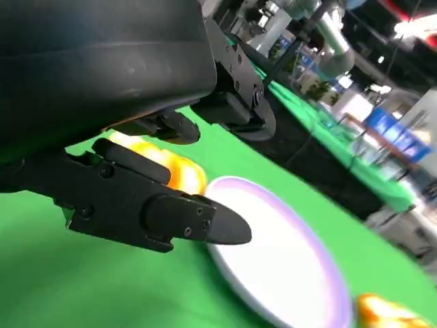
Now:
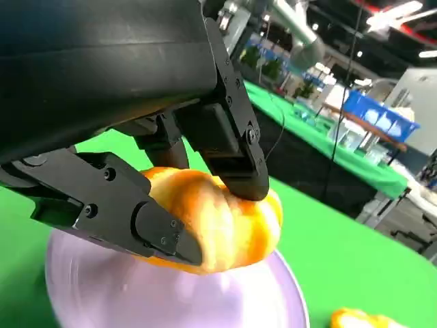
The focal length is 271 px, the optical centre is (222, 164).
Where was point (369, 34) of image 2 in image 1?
[394, 41]
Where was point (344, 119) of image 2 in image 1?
[365, 134]
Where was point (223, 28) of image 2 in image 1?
[261, 26]
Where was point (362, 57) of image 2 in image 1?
[383, 63]
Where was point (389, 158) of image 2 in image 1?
[400, 175]
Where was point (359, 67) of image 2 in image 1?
[378, 73]
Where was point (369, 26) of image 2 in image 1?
[395, 33]
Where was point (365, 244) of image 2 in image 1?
[375, 250]
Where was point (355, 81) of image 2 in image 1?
[371, 86]
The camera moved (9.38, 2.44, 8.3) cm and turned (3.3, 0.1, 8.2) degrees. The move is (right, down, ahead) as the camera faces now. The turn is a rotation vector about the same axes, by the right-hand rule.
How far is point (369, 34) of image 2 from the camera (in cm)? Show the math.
In image 1: (394, 41)
Lens distortion: small
Without the rotation = (394, 41) rotated by (-3.3, -0.1, -8.2) degrees = (371, 37)
Disparity in y = 37 - 34 = 3 px, too small to triangulate
Depth by eye: about 469.8 cm
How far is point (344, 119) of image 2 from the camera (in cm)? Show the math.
In image 1: (365, 134)
Lens distortion: small
Without the rotation = (365, 134) rotated by (-3.3, -0.1, -8.2) degrees = (359, 130)
Disparity in x = 359 - 344 = 15 px
Pixels from centre = 359 - 222 = 137 px
Depth = (focal length * move right - pixels from centre * move ahead) / disparity = (271 * 9.38 - 137 * 8.3) / 15 = (2541.98 - 1137.1) / 15 = 1404.88 / 15 = 93.7 cm
